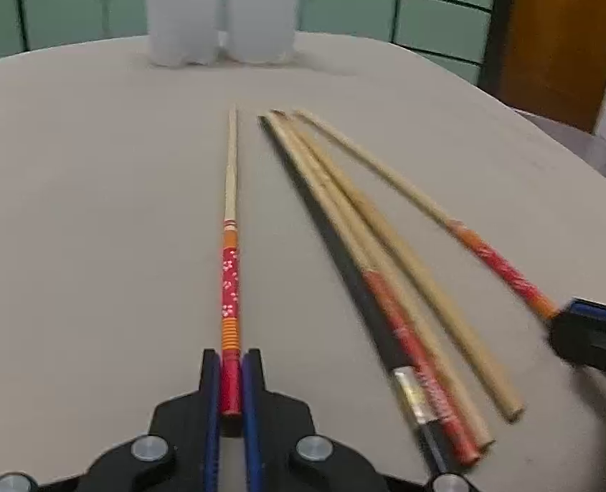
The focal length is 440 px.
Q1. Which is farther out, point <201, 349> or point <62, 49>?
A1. Point <62, 49>

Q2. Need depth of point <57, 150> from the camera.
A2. 233 millimetres

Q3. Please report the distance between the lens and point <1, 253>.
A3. 157 millimetres

